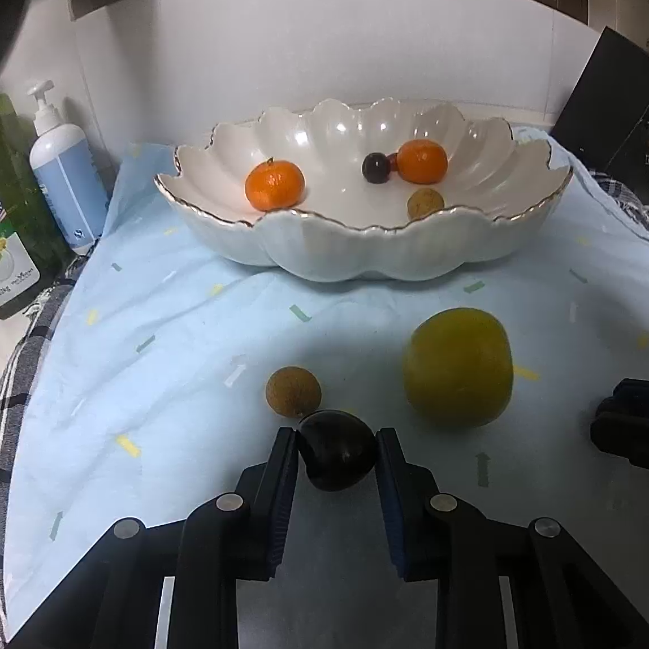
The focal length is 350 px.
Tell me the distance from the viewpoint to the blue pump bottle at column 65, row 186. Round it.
About 21 cm
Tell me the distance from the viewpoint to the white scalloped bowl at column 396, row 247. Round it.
About 14 cm
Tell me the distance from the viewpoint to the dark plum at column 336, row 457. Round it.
About 11 cm
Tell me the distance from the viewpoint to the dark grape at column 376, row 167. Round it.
About 27 cm
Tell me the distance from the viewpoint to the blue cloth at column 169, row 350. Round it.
About 17 cm
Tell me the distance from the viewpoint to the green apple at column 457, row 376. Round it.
About 11 cm
